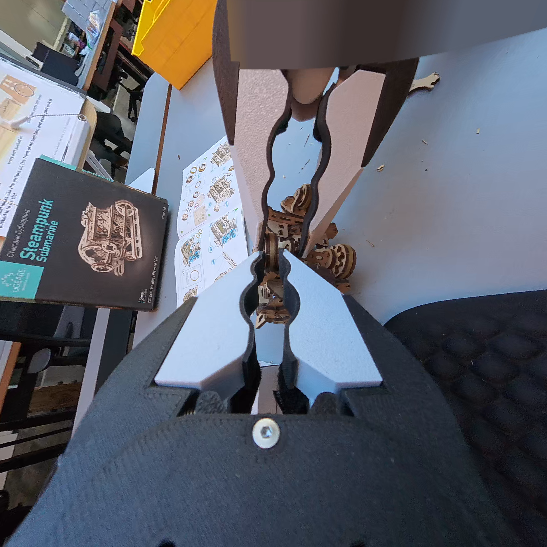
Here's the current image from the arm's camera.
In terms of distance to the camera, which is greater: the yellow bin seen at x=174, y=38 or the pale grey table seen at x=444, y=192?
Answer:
the yellow bin
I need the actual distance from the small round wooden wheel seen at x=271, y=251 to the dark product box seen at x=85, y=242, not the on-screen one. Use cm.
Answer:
31.2 cm
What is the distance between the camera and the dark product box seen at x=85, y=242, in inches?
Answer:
12.6 in
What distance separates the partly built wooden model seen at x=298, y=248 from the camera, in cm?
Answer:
16.0 cm
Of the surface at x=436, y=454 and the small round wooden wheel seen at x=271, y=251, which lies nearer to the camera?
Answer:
the surface at x=436, y=454
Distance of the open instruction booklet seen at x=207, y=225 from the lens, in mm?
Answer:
340 mm
